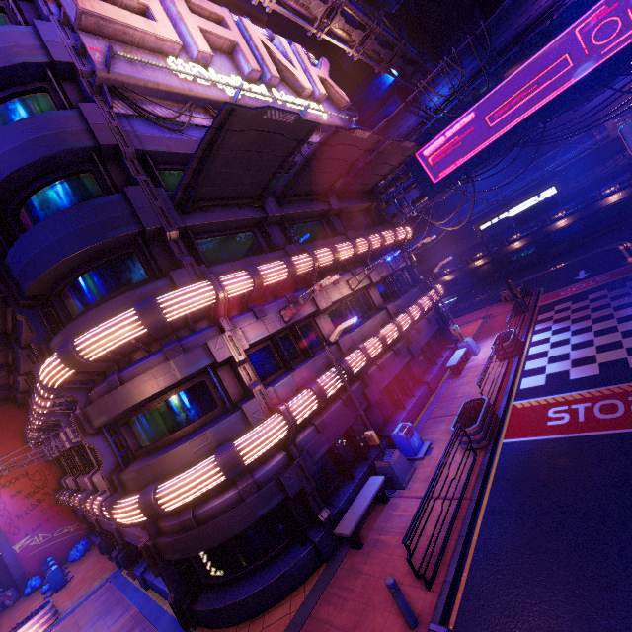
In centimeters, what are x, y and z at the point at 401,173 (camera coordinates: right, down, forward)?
(715, -1195, 2645)

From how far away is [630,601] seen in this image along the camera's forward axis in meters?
5.46

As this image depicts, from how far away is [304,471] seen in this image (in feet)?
33.4

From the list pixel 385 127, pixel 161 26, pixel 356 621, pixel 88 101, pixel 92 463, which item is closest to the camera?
pixel 356 621

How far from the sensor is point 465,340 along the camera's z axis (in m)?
20.0

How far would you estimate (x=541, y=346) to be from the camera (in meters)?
16.6

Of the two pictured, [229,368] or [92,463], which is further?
[92,463]

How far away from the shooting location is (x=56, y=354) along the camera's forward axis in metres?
8.88

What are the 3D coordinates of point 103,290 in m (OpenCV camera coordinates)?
(-6.69, -0.79, 9.94)

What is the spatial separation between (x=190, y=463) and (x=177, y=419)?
1.45 m

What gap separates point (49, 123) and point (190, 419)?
989 centimetres

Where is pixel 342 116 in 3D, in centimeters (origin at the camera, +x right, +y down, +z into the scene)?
(159, -1214, 1919)

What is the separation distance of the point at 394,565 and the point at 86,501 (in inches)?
497

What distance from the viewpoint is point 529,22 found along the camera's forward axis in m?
17.6

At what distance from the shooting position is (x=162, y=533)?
10.2 metres

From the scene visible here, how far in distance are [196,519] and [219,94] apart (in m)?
15.7

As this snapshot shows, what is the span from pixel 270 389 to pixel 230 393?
129 cm

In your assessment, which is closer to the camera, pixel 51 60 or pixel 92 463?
pixel 51 60

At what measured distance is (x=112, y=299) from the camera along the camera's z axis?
9.24m

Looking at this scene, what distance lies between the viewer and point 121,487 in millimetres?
9938

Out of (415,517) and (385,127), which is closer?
(415,517)

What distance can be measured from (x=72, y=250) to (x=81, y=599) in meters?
18.1

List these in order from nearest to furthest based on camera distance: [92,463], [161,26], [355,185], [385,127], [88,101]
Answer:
1. [88,101]
2. [161,26]
3. [92,463]
4. [355,185]
5. [385,127]
